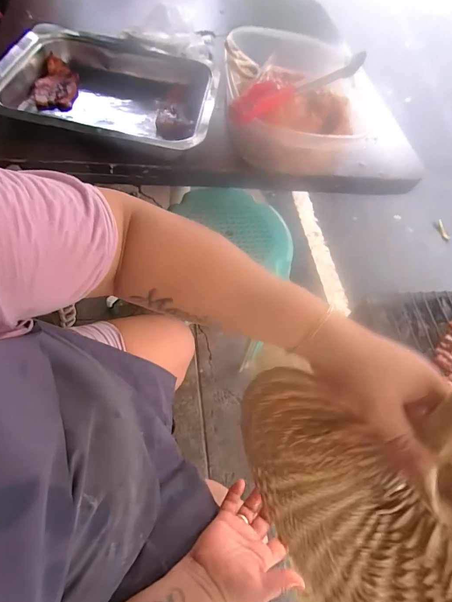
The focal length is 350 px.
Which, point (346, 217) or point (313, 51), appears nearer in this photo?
point (313, 51)

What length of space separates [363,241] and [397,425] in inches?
77.94

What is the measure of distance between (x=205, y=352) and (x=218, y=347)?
5.1 centimetres

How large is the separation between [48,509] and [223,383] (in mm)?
1004

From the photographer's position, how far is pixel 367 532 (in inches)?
12.77

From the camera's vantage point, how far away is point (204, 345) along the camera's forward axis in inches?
50.89

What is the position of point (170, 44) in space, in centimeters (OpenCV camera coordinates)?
(-11.0, -49.5, 67.7)

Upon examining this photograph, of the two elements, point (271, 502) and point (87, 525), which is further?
point (271, 502)

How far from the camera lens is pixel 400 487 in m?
0.304

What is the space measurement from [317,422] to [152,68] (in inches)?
27.53

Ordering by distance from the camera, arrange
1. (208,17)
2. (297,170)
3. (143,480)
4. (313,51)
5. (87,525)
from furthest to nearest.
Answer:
(208,17) > (313,51) > (297,170) > (143,480) > (87,525)

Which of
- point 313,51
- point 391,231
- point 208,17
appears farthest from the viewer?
point 391,231

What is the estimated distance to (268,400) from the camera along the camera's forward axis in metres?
0.387

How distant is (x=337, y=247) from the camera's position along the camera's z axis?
2095 mm

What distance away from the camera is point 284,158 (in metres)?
0.577

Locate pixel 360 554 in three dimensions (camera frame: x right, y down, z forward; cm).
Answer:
(12.2, 23.2, 32.6)

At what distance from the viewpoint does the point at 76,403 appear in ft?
1.090

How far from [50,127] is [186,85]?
286mm

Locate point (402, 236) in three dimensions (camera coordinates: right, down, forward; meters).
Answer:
(0.990, -0.369, 2.053)

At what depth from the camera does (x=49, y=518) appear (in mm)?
231

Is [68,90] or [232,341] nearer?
[68,90]

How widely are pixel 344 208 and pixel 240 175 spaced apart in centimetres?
165.2

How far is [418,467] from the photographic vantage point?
268mm
